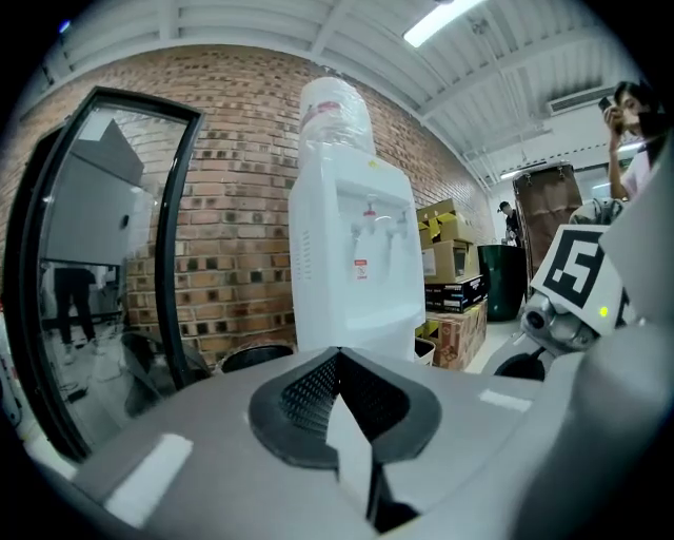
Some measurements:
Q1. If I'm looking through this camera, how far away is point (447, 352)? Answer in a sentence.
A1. I'd say 58.9 centimeters.

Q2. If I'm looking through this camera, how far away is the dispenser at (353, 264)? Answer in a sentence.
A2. I'd say 33.0 centimeters.

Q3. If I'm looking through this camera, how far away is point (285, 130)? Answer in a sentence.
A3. I'd say 66.5 centimeters.

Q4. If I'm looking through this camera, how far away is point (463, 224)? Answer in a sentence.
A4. I'd say 76.3 centimeters.

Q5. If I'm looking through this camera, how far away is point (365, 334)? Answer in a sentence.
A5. I'd say 28.5 centimeters.

